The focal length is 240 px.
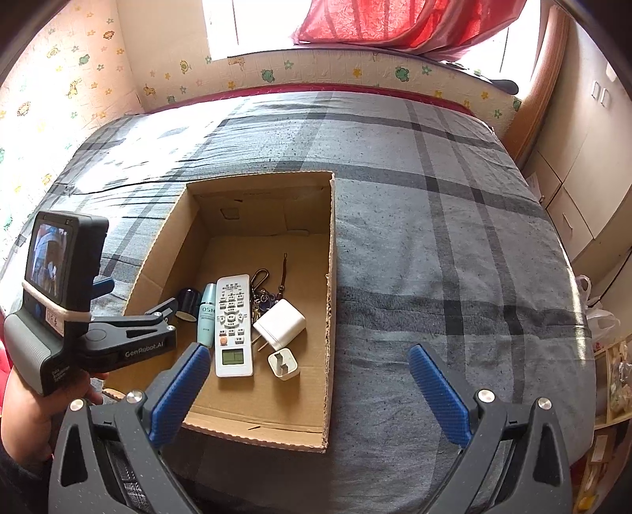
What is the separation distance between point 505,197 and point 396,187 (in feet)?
0.972

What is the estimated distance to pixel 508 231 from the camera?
36.8cm

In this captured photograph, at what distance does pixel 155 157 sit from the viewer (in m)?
0.604

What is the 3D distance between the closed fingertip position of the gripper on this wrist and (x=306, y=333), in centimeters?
16.8

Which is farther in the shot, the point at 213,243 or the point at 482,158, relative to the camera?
the point at 482,158

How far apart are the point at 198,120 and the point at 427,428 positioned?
1.054 m

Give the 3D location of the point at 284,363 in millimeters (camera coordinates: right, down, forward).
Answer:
(-28, 95, 245)

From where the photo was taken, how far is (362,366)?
0.269 metres

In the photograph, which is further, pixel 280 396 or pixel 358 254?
pixel 358 254

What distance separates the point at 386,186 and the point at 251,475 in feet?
1.686

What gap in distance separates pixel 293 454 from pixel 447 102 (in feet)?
4.750

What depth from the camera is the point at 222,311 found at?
0.964ft

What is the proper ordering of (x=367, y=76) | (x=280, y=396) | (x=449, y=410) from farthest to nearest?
(x=367, y=76) > (x=280, y=396) > (x=449, y=410)

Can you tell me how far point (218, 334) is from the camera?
0.281 metres

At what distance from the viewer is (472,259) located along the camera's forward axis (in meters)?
0.338

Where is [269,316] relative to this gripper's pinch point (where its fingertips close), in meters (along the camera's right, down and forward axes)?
(-0.051, 0.012, 0.149)

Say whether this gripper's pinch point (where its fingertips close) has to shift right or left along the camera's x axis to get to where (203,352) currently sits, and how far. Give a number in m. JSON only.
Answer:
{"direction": "left", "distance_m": 0.052}

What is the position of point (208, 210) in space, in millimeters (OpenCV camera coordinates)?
(-159, -98, 343)

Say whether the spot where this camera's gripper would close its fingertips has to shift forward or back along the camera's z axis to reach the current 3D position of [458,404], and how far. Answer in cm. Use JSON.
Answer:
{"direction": "back", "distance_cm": 6.5}

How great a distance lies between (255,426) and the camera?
0.233 meters

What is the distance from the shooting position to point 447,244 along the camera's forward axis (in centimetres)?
35.8

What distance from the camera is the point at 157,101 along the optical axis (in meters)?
1.090

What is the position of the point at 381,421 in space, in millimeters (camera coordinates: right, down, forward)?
(78, 163, 227)

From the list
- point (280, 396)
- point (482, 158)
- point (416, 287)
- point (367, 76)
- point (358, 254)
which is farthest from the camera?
point (367, 76)

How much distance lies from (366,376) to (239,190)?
0.289 m

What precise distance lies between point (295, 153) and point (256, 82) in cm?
96.6

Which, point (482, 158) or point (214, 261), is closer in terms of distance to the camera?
point (214, 261)
